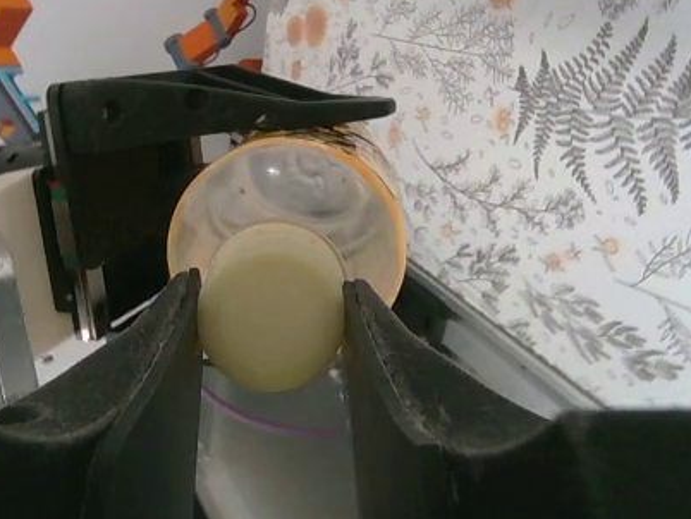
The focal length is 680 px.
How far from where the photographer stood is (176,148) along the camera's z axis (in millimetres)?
250

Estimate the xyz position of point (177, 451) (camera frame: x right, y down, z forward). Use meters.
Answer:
(-0.027, 0.030, 0.107)

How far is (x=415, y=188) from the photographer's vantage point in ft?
1.74

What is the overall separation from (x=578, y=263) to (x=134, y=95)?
29.4cm

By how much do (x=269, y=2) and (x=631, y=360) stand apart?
570 millimetres

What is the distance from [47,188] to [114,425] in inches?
6.38

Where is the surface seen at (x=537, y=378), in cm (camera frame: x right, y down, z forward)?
(12.2, 7.5, 45.4)

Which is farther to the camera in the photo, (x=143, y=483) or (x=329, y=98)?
(x=329, y=98)

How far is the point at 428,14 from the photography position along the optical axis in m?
0.49

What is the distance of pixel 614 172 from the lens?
15.09 inches

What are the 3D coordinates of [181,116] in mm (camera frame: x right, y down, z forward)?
(-55, -48, 218)

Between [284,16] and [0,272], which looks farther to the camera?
[284,16]

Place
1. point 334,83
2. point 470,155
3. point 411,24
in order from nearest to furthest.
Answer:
point 470,155 → point 411,24 → point 334,83

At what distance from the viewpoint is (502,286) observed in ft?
1.53

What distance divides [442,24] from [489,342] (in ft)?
0.74

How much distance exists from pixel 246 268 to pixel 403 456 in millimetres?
56

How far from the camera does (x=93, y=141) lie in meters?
0.20

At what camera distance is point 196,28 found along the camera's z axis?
0.73m

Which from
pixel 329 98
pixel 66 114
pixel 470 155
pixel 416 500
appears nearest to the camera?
pixel 416 500

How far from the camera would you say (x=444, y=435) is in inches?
2.78

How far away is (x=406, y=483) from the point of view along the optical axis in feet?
0.26

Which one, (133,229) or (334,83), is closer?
(133,229)

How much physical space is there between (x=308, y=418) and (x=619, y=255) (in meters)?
0.42
